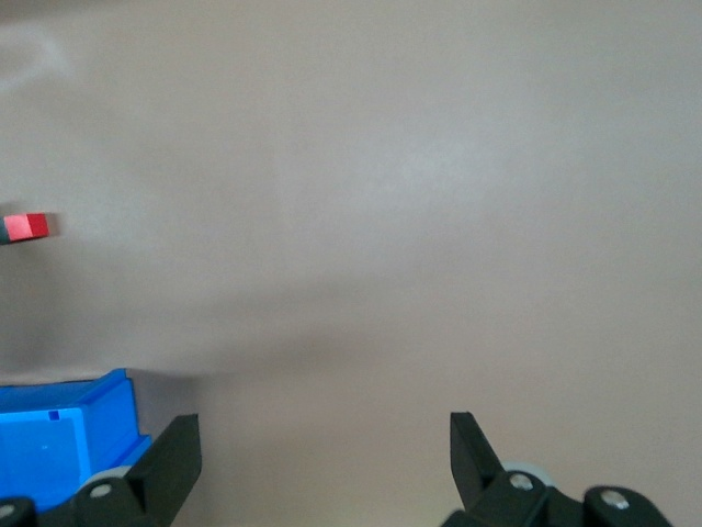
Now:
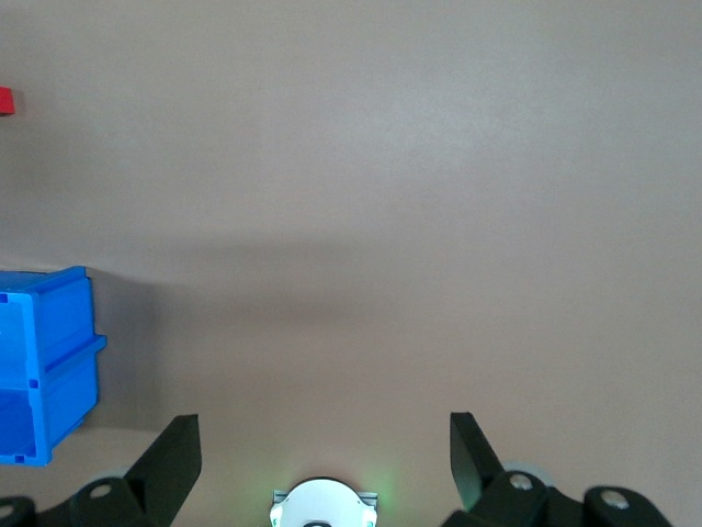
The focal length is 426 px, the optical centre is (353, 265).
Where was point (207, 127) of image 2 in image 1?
[230, 220]
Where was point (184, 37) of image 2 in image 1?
[201, 142]
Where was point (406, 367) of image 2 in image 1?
hidden
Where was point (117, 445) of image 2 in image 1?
out of view
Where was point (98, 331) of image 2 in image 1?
[142, 431]
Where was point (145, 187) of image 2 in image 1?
[176, 284]
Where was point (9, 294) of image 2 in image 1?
[60, 411]
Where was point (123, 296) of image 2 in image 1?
[164, 393]
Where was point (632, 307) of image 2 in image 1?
[672, 333]
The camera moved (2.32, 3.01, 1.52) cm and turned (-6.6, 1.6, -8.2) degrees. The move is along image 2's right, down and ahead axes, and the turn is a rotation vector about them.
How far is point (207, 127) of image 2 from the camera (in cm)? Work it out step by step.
Same point in image 1: (230, 220)
Lens distortion: small
Without the rotation = (230, 220) rotated by (6.6, -1.6, 8.2) degrees = (226, 150)
Parallax in y = 150 - 127 = 23 px
Pixels from centre = 150 - 265 = -115 px
Depth = (focal length * move down - pixels from centre * move ahead) / parallax = (426 * 3.01 - (-115) * 1.52) / 23 = (1282.26 - (-174.8)) / 23 = 1457.06 / 23 = 63.4 cm
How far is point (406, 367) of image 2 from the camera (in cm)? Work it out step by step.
Same point in image 1: hidden, so can't triangulate
Depth: about 69.5 cm
